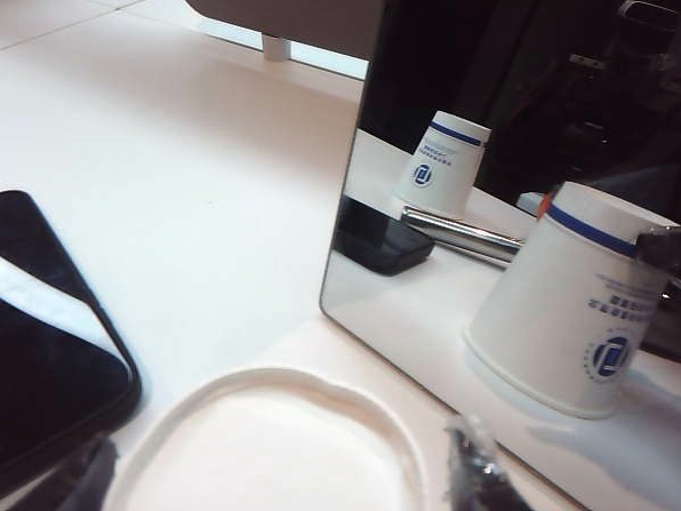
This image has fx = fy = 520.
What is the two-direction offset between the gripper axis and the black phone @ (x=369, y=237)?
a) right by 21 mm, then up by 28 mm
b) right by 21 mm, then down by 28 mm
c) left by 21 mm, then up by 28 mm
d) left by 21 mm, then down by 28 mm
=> b
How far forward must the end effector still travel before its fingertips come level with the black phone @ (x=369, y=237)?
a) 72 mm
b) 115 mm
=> b
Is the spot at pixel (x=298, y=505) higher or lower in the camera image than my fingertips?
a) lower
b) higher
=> a
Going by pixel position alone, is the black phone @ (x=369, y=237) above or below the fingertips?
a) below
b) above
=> b
